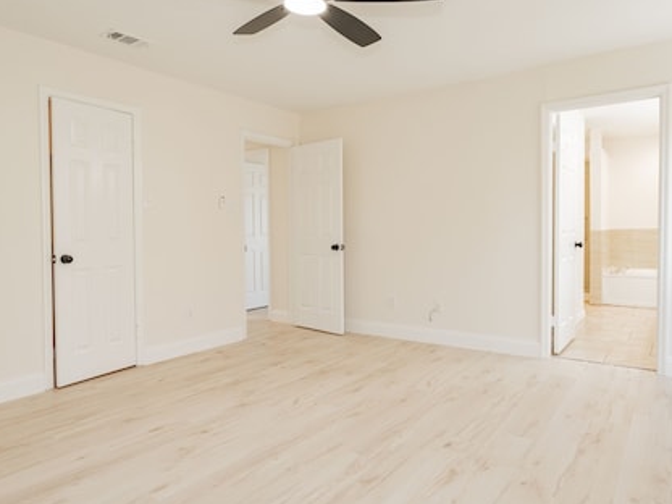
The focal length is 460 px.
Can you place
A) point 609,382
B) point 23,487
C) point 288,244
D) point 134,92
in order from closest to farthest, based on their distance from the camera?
1. point 23,487
2. point 609,382
3. point 134,92
4. point 288,244

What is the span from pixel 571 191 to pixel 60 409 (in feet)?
15.1

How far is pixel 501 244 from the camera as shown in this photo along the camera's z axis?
4.23 metres

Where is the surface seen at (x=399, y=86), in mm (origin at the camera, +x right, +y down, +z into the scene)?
(646, -1659, 4530)

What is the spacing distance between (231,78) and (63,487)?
3412 millimetres

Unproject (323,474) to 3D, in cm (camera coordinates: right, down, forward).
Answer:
(-5, 107, 228)

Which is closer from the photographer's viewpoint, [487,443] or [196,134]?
[487,443]

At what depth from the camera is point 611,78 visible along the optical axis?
11.8ft

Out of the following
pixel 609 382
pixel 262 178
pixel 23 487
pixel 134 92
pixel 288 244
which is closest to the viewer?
pixel 23 487

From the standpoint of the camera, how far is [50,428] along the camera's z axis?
2.88 metres

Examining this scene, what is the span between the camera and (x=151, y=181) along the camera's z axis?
4181mm

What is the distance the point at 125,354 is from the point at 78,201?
1.34 m

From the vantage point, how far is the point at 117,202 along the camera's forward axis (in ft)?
13.0

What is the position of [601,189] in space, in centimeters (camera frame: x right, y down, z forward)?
(405, -95, 681)

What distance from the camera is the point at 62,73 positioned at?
140 inches

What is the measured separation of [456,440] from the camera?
8.48ft

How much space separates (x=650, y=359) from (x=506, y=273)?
140 cm

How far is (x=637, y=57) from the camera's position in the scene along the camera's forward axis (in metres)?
3.47

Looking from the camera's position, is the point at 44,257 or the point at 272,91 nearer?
the point at 44,257

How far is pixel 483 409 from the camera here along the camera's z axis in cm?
299

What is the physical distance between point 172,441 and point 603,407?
105 inches

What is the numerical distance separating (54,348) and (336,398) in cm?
217

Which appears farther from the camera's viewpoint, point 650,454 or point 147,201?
point 147,201
